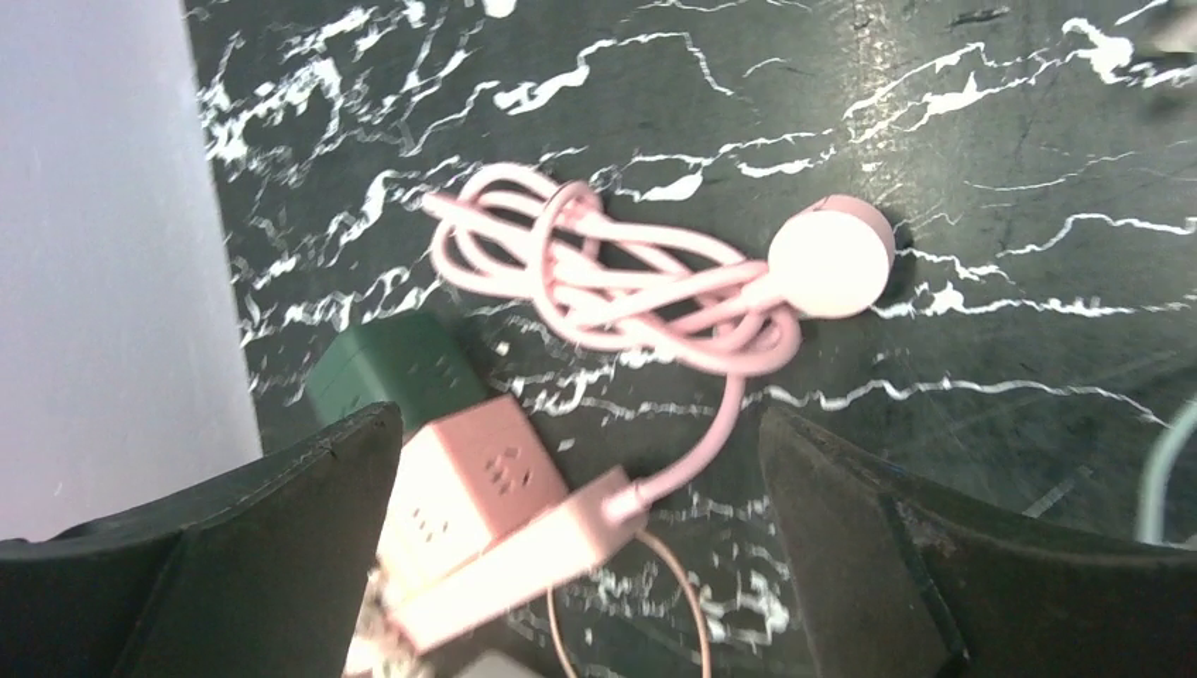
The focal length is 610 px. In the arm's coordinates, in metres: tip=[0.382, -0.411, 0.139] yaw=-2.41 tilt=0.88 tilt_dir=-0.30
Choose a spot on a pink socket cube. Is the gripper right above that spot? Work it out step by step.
Pink socket cube: at (459, 482)
Going straight down, the gripper lands at: (698, 365)
Error right in the picture ≈ -0.102 m
Error up in the picture ≈ -0.060 m
Picture right, in the arm's axes = (cos(yaw), sin(yaw)) = (cos(-2.41), sin(-2.41)) = (-0.744, -0.668)
Picture up, in the arm's axes = (-sin(yaw), cos(yaw)) = (0.668, -0.744)
Move = error right × picture right + error up × picture up = -0.102 × (-0.744, -0.668) + (-0.060) × (0.668, -0.744) = (0.036, 0.113) m
Target = tip + move = (0.382, -0.411) + (0.036, 0.113) = (0.418, -0.298) m
Distance to move = √(0.036² + 0.113²) = 0.119 m
Lined up (within 0.02 m)? 0.119 ≥ 0.02, so no
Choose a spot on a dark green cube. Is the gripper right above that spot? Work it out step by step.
Dark green cube: at (388, 372)
Going straight down, the gripper lands at: (698, 365)
Error right in the picture ≈ -0.138 m
Error up in the picture ≈ -0.015 m
Picture right, in the arm's axes = (cos(yaw), sin(yaw)) = (cos(-2.41), sin(-2.41)) = (-0.744, -0.668)
Picture up, in the arm's axes = (-sin(yaw), cos(yaw)) = (0.668, -0.744)
Move = error right × picture right + error up × picture up = -0.138 × (-0.744, -0.668) + (-0.015) × (0.668, -0.744) = (0.093, 0.103) m
Target = tip + move = (0.382, -0.411) + (0.093, 0.103) = (0.475, -0.308) m
Distance to move = √(0.093² + 0.103²) = 0.139 m
Lined up (within 0.02 m)? 0.139 ≥ 0.02, so no
